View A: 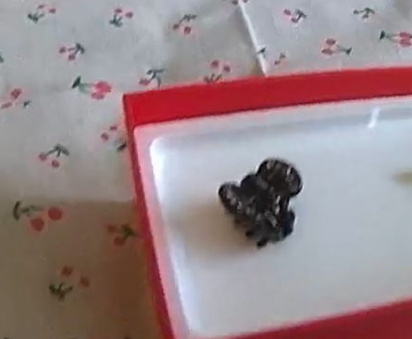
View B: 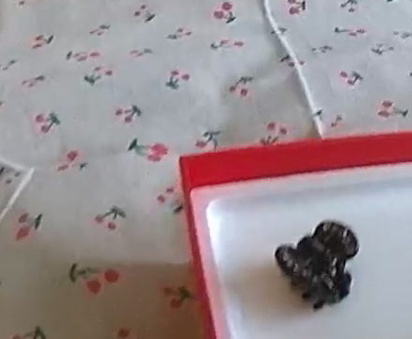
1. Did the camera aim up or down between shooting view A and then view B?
Up.
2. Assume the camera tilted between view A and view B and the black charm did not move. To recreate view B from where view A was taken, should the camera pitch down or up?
Up.
